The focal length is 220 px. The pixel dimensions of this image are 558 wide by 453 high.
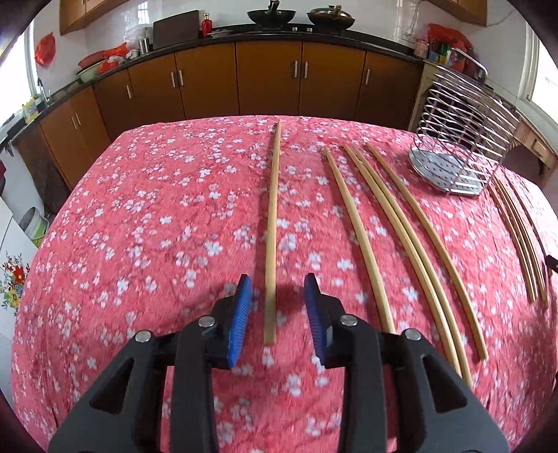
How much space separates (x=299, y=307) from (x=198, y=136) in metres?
0.234

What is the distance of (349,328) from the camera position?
0.236ft

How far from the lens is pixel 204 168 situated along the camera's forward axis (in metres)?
0.202

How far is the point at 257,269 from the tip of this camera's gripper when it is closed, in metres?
0.015

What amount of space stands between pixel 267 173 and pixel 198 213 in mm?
73

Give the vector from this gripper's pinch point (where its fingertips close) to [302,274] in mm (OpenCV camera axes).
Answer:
(15, -5, 2)

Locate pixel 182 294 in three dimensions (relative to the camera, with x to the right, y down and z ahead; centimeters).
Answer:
(-6.0, 4.3, 12.1)

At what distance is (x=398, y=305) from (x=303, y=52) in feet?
4.191

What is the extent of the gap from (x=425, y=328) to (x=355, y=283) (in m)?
0.061

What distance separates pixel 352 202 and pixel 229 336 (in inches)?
5.35

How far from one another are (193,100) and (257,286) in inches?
54.92

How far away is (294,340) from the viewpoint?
106 millimetres

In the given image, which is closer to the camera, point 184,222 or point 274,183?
point 184,222

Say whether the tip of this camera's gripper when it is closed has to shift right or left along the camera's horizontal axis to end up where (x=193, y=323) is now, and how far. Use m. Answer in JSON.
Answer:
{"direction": "left", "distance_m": 0.034}

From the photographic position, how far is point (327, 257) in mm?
141

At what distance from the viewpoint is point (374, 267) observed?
130 mm

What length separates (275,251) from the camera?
0.468 ft

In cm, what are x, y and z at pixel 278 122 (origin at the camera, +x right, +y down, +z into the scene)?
(0.0, -14.0, 26.5)

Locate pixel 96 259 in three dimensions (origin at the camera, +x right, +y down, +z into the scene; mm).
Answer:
(-151, 28, 130)

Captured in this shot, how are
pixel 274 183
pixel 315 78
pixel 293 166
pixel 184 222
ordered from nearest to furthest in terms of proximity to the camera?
pixel 184 222, pixel 274 183, pixel 293 166, pixel 315 78

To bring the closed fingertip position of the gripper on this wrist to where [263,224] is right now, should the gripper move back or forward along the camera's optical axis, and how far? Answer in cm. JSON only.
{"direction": "forward", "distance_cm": 2.7}

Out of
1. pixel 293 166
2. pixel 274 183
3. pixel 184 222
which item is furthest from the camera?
pixel 293 166

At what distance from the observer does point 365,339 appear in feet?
0.215

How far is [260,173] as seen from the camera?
0.644ft

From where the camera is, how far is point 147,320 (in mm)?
107

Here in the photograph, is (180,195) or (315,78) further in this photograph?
(315,78)
